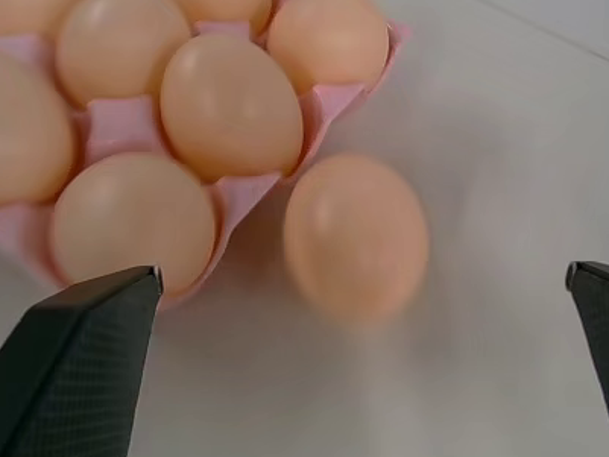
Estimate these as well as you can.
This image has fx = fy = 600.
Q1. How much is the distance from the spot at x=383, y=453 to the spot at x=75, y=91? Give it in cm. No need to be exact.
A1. 13 cm

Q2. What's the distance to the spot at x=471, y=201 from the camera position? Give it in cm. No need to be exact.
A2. 18 cm

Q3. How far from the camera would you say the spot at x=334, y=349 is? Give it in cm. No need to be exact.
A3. 17 cm

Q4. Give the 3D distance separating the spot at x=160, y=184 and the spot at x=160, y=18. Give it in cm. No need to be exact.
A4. 5 cm

